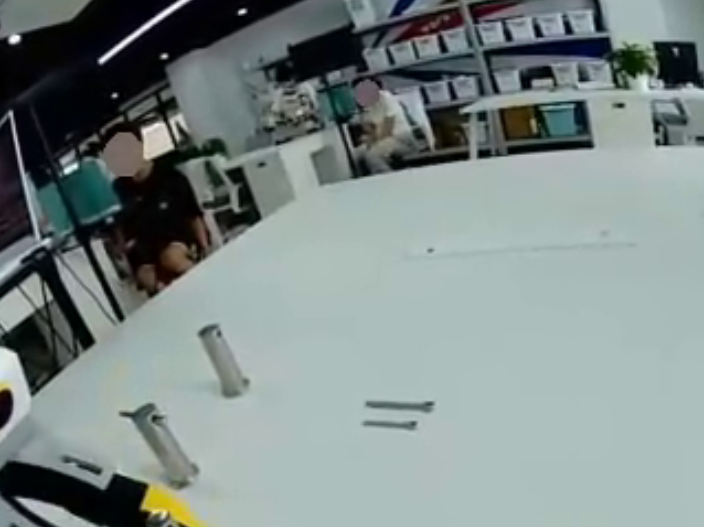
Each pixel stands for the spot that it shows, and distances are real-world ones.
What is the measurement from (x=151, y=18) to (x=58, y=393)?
497.4cm

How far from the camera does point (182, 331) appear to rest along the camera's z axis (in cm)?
56.8

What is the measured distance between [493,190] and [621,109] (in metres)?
2.266

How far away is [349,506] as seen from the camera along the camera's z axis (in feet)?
0.786

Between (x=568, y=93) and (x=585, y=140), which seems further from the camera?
(x=585, y=140)

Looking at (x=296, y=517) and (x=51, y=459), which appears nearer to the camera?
(x=51, y=459)

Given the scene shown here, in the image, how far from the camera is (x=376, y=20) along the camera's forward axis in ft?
17.115

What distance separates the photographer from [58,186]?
5.570 ft

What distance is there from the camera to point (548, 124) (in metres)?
4.664

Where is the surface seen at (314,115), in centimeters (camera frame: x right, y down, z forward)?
(-34.2, -152.4, 460.5)

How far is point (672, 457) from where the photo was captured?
0.662 feet

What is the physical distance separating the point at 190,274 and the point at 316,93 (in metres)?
3.872

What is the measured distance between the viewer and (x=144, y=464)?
321 mm

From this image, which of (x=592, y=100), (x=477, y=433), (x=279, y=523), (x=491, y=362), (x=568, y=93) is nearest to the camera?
(x=279, y=523)

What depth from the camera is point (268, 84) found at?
230.29 inches

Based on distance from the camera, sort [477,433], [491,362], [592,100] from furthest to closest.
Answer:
[592,100]
[491,362]
[477,433]

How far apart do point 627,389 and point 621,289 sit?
0.144 m

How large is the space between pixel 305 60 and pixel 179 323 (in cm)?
384.7

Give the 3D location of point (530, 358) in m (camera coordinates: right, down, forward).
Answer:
(0.136, 0.065, 0.328)

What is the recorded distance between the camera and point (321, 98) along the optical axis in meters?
4.262

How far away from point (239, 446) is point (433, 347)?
6.88 inches

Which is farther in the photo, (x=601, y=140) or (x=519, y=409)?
(x=601, y=140)

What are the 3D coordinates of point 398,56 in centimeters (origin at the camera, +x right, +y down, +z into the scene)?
(61.7, -255.7, 530.8)
